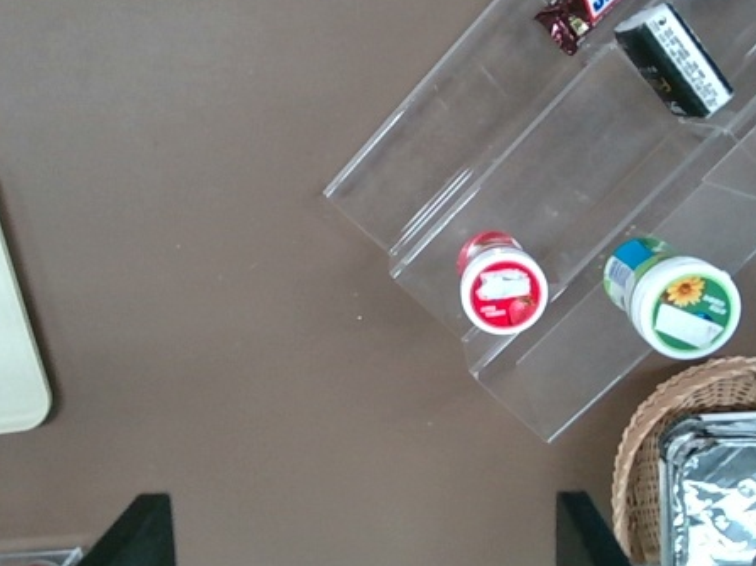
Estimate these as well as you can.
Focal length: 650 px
* **tool-frame planar fingertip move to the red lid at pixel [501, 284]:** 0.07m right, 0.01m up
* **the green gum at pixel [675, 299] distance from fingertips:** 0.25m
* **TCP approach distance the red lid at pixel [501, 284]:** 0.26m
